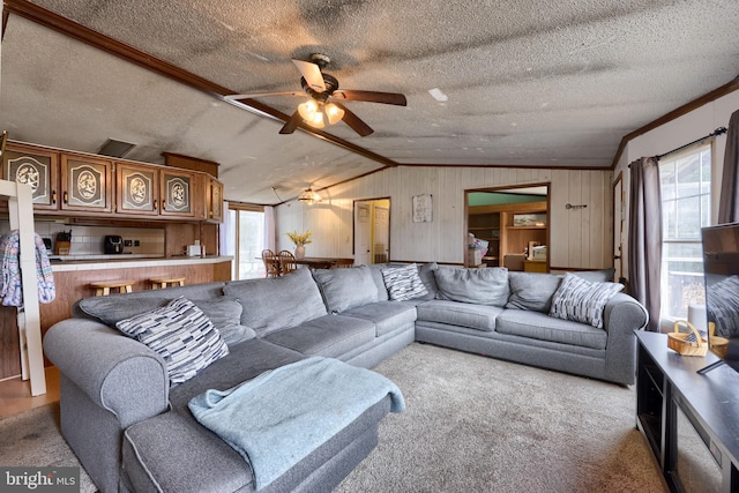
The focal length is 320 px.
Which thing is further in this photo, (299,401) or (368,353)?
(368,353)

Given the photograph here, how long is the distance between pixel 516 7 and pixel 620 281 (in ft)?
10.1

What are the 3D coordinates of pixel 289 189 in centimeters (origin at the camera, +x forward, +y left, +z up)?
(750, 186, 131)

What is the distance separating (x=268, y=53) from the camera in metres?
2.52

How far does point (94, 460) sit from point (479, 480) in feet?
5.88

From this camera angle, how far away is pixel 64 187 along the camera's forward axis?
3.66m

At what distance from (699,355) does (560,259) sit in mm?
3409

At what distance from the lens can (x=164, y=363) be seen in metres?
1.44

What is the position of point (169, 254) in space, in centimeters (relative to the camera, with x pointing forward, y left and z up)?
(509, 315, -13)

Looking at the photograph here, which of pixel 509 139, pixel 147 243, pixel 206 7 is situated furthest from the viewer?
pixel 147 243

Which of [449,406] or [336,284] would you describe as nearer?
[449,406]

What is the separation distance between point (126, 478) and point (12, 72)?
3427 millimetres

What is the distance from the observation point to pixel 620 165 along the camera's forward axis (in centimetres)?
388

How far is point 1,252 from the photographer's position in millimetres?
2455

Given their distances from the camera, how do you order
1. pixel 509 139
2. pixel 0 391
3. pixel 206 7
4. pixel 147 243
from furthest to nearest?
pixel 147 243, pixel 509 139, pixel 0 391, pixel 206 7

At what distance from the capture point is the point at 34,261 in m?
2.53

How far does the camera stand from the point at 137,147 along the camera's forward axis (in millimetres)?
4285

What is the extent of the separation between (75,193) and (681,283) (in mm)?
6288

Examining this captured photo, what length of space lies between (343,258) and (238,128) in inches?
145

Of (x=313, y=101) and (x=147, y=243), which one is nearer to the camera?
(x=313, y=101)

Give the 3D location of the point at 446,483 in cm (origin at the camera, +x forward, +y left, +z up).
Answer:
(154, -37, -113)

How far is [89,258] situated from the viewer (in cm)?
448

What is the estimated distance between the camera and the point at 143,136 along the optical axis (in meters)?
4.05
